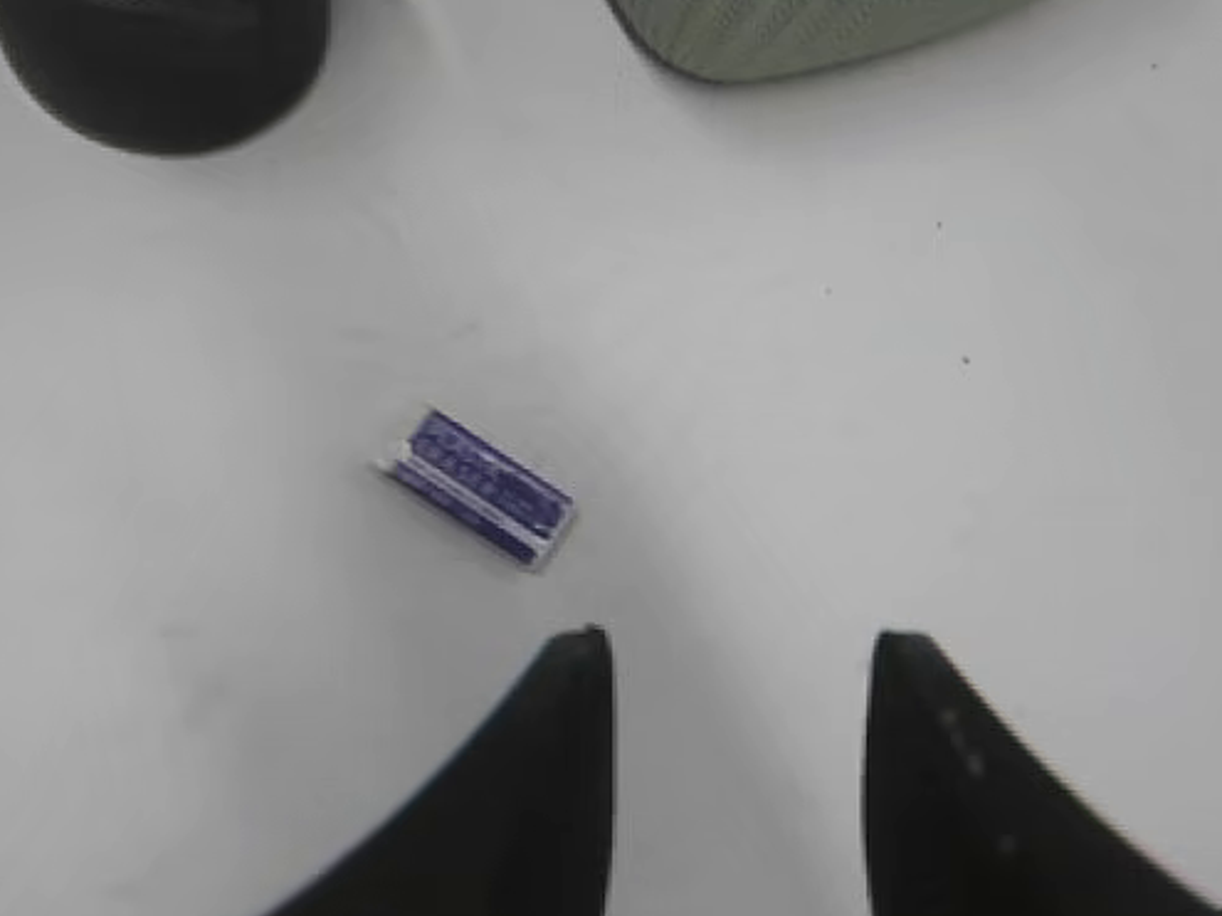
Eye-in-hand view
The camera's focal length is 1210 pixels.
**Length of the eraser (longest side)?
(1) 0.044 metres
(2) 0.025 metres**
1

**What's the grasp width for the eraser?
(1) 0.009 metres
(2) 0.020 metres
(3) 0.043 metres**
2

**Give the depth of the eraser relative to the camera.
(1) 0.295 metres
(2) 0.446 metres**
1

